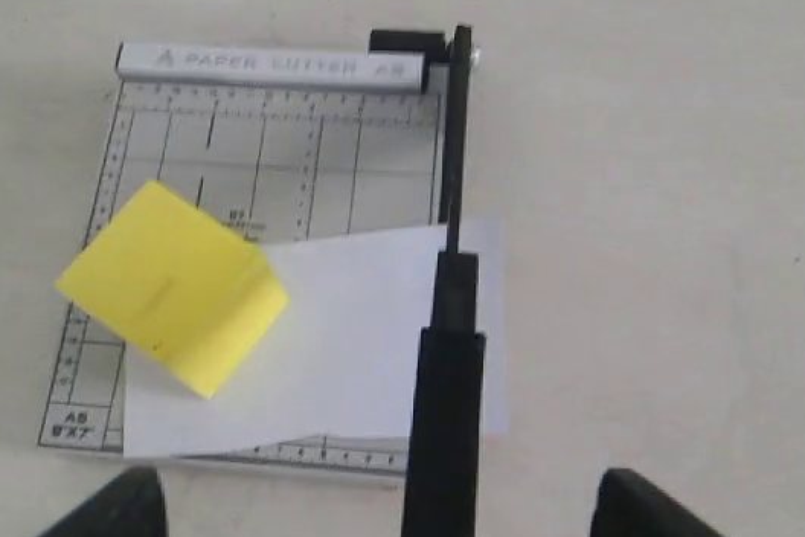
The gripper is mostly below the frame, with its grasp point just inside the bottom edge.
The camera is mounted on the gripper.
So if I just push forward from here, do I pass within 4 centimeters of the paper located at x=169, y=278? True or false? false
